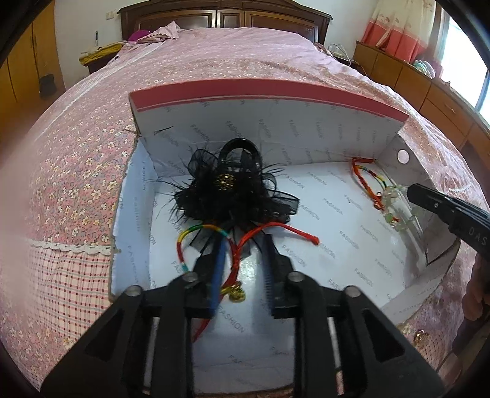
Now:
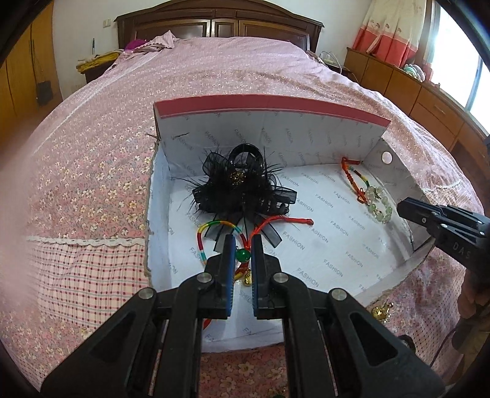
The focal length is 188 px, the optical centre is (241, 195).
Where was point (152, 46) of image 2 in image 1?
[156, 37]
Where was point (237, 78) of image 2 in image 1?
[240, 67]
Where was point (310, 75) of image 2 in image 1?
[319, 66]
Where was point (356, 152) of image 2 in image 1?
[370, 149]
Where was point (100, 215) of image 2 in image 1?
[82, 218]
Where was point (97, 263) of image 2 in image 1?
[77, 271]
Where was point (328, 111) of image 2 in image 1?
[340, 101]
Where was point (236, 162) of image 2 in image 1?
[228, 159]
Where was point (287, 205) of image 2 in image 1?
[287, 215]
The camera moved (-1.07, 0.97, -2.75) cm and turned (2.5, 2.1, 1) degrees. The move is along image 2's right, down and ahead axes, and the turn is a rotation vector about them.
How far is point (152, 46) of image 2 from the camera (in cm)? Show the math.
Same point in image 1: (156, 37)
Lens distortion: too large to triangulate
Depth by eye ≈ 88.6 cm
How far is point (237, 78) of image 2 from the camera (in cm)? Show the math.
Same point in image 1: (240, 67)
Lens distortion: too large to triangulate
Depth by eye ≈ 44.3 cm
